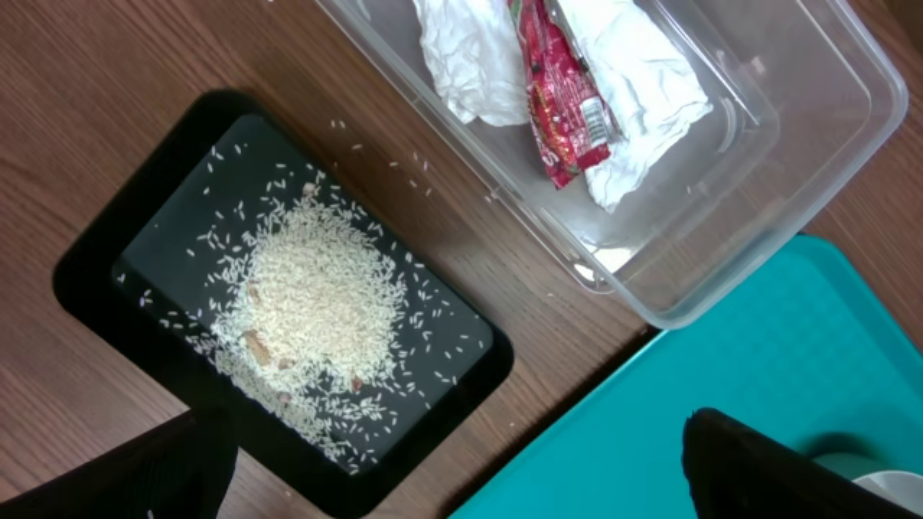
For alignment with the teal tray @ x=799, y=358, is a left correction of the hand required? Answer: no
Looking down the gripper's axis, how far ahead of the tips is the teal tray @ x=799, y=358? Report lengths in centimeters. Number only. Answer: 23.9
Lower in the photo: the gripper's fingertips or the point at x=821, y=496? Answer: the point at x=821, y=496
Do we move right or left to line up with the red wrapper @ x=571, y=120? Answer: right
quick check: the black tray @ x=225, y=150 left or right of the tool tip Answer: left
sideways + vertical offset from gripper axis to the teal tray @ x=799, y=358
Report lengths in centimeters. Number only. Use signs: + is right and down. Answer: [27.8, 16.9]
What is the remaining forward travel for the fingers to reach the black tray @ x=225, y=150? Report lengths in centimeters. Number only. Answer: 26.0
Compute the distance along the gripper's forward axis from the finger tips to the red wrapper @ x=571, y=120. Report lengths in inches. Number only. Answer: 10.1
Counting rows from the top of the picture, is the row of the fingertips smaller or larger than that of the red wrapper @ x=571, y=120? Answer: larger
